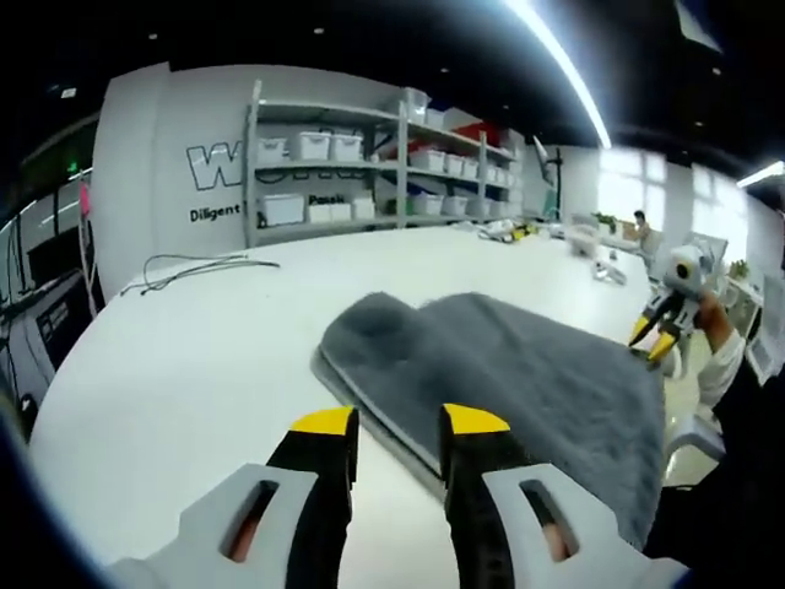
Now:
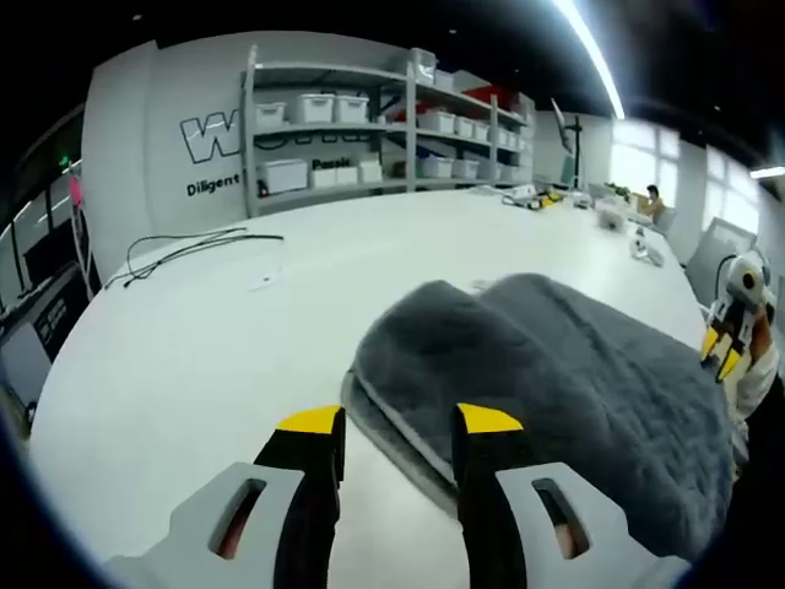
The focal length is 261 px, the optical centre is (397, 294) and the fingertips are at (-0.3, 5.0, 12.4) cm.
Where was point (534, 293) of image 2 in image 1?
[465, 306]
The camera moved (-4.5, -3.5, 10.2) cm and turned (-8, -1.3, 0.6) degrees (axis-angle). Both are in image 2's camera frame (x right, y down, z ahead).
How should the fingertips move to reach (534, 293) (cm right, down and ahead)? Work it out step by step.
In image 1: (465, 306)
Lens distortion: too large to triangulate
Estimated depth ≈ 27.8 cm
Right of the camera ≈ 16.2 cm
Down from the camera ≈ -0.1 cm
Offset = (right, down, depth) − fingertips = (16.2, -0.1, 27.8) − (-0.3, 5.0, 12.4) = (16.5, -5.1, 15.4) cm
Between the fingers? no
